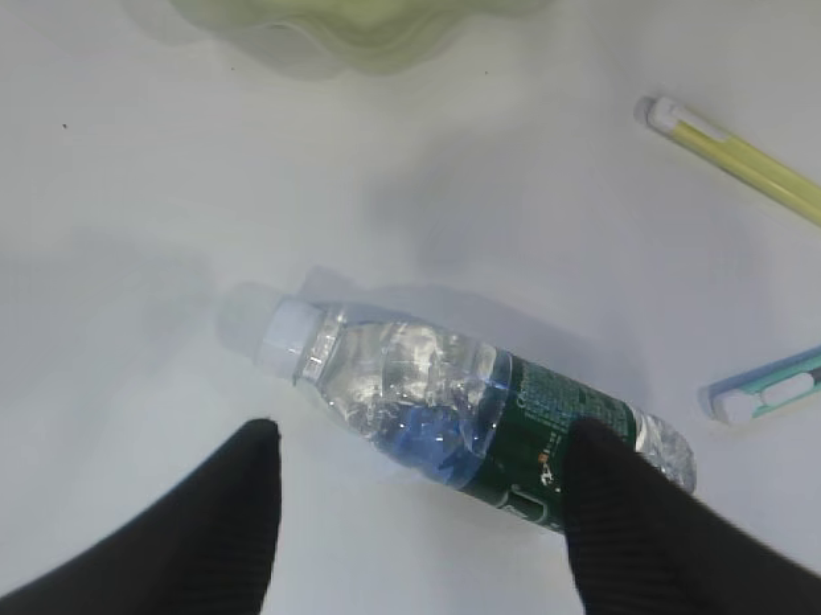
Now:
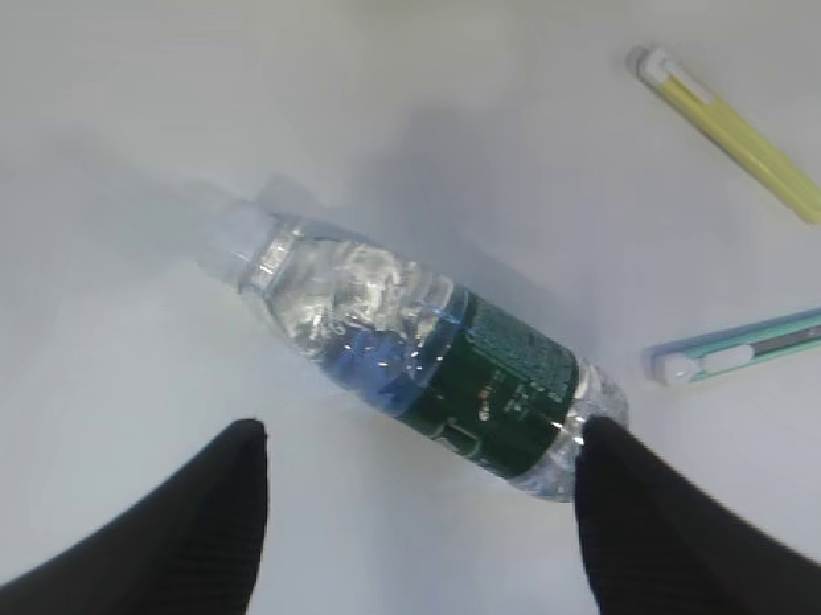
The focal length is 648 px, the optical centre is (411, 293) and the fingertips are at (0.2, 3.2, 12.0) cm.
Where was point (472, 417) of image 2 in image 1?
[535, 482]
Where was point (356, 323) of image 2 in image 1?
[407, 401]
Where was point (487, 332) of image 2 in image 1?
[536, 395]
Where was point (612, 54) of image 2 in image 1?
[621, 108]
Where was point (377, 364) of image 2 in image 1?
[434, 439]
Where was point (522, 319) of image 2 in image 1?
[570, 376]
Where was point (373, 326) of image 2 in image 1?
[424, 402]
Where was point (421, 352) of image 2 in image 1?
[475, 422]
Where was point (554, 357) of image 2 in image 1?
[608, 412]
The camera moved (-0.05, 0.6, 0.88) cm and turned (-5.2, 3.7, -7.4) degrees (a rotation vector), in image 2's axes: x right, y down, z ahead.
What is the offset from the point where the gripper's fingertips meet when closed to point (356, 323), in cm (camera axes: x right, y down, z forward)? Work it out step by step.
Match in image 1: (407, 401)
Lens distortion: small
Corrected for the turn = (407, 401) rotated by (5.2, -3.7, 7.4) degrees = (355, 338)
Shift in y = 338 - 323 = 15 px
Pixels from centre = 338 - 293 = 45 px
Depth = (focal length × move down - pixels from centre × move ahead) / shift = (648 × 0.6 - 45 × 0.88) / 15 = (388.8 - 39.6) / 15 = 349.2 / 15 = 23.3 cm
Right of the camera = (x - centre x) × depth / focal length = (356 - 411) × 23.3 / 648 = -2.0 cm
Down from the camera = (y - centre y) × depth / focal length = (323 - 293) × 23.3 / 648 = 1.1 cm
From the fingertips = (right, down, depth) - fingertips = (-2.0, 1.1, 23.3) - (0.2, 3.2, 12.0) = (-2.2, -2.1, 11.3) cm
Would the fingertips close on that exact spot? no
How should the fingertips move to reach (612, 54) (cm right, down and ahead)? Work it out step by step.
Match in image 1: (621, 108)
Lens distortion: small, but the parallax is too slight for a reliable depth
Depth ≈ 31.7 cm
Right of the camera ≈ 9.7 cm
Down from the camera ≈ -11.5 cm
From the fingertips = (right, down, depth) - fingertips = (9.7, -11.5, 31.7) - (0.2, 3.2, 12.0) = (9.5, -14.7, 19.7) cm
Would the fingertips close on that exact spot? no
